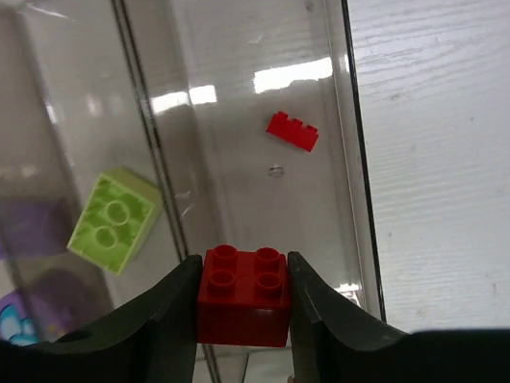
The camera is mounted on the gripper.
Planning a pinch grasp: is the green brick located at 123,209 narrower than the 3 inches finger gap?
yes
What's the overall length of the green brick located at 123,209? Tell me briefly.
Around 2.0 inches long.
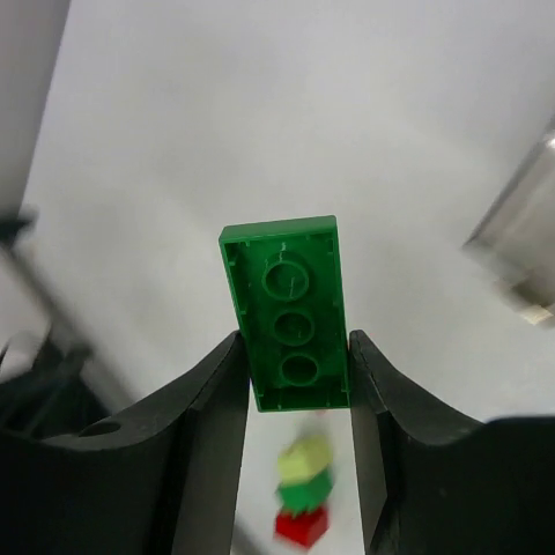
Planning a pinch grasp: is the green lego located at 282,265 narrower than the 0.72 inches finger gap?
no
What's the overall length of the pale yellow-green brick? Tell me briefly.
Around 1.7 inches long.
